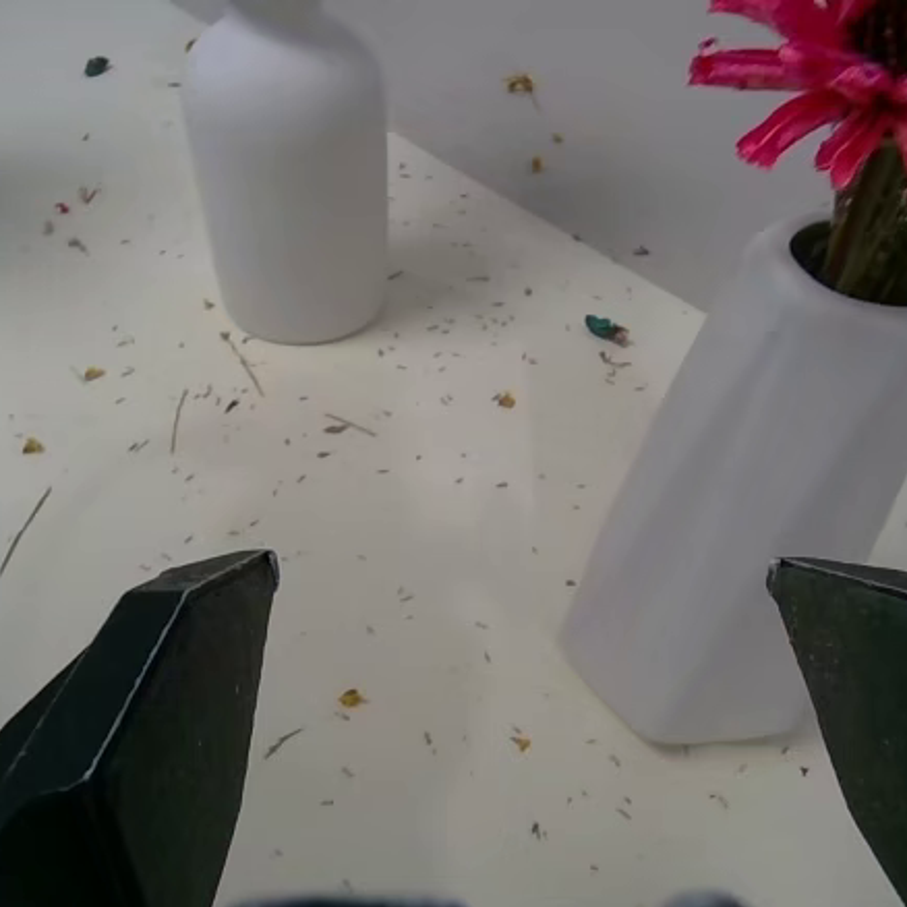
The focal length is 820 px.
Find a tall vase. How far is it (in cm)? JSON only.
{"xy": [790, 425], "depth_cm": 16.6}
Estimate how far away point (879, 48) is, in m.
0.121
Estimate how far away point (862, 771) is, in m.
0.085
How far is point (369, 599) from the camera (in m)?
0.270
